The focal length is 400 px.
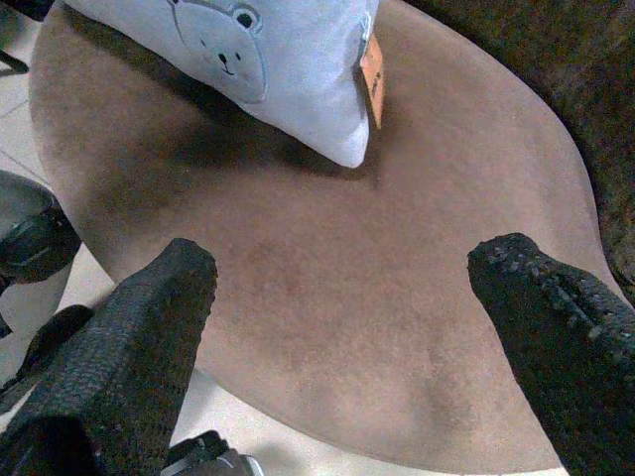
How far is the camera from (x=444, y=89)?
1.392ft

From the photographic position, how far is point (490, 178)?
14.46 inches

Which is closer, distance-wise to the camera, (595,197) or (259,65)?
(259,65)

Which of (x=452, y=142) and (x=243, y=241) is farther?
(x=452, y=142)

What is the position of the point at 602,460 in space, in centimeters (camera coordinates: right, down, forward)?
(4.5, 3.6, 6.4)

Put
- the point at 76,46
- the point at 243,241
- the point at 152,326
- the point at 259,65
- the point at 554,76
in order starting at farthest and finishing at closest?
the point at 554,76 → the point at 76,46 → the point at 243,241 → the point at 259,65 → the point at 152,326

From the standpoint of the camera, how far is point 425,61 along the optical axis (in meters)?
0.446

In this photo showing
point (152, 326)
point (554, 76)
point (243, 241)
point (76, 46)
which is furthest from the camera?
point (554, 76)

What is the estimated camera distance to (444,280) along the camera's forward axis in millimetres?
296

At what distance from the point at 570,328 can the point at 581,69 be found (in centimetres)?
50.1

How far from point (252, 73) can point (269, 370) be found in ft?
0.619

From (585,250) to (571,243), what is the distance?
1.7cm

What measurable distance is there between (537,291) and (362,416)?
20.9cm

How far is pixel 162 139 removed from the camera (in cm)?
31.9

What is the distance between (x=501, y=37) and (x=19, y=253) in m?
0.574

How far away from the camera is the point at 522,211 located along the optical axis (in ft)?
1.176

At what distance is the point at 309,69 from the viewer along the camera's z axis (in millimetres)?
238

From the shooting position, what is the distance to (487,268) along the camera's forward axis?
0.317 feet

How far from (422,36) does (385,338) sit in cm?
38.3

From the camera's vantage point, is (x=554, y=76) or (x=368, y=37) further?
(x=554, y=76)

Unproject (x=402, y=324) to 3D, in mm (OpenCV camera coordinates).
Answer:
(57, 64, 275)

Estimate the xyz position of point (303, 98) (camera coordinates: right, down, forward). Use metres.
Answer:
(-0.010, -0.084, 0.254)

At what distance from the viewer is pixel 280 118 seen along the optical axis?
0.915ft
